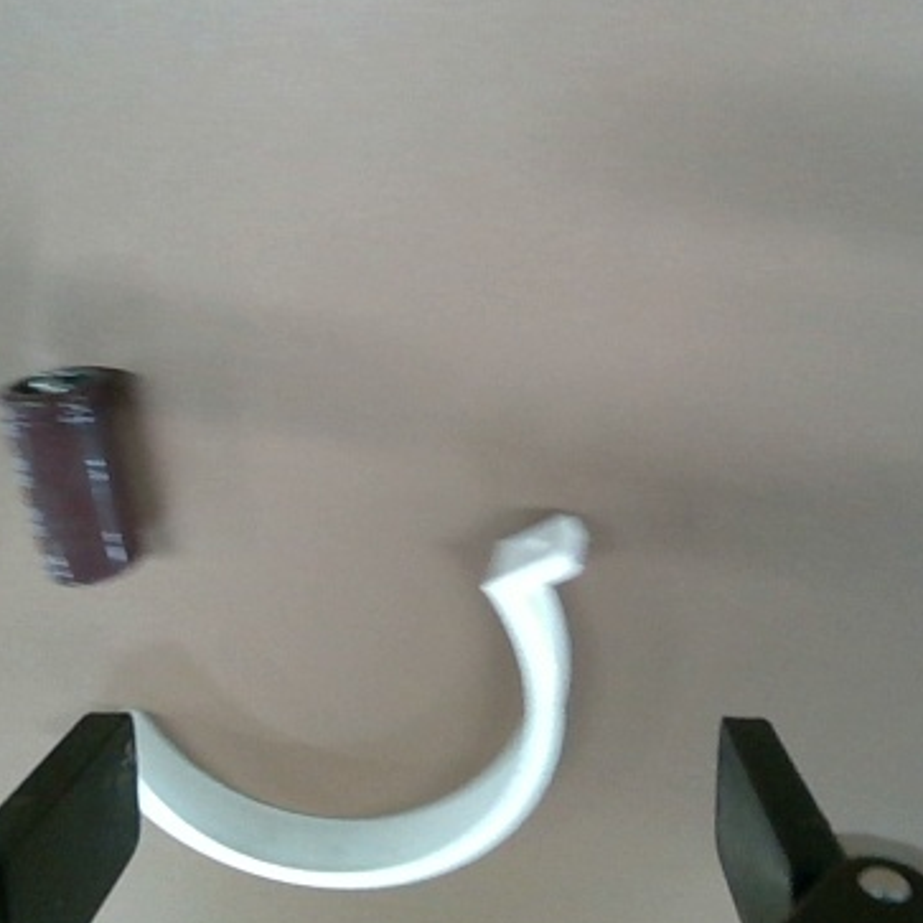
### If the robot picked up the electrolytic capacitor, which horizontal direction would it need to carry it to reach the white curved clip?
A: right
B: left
A

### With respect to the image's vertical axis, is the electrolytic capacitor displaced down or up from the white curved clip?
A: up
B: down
A

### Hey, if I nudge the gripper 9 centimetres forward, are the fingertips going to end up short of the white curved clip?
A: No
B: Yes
B

